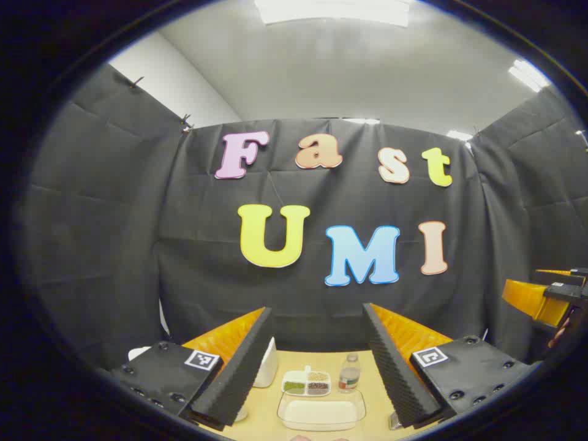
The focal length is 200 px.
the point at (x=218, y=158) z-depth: 104cm.
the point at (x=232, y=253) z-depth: 91cm.
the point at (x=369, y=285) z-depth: 82cm.
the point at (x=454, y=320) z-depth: 55cm.
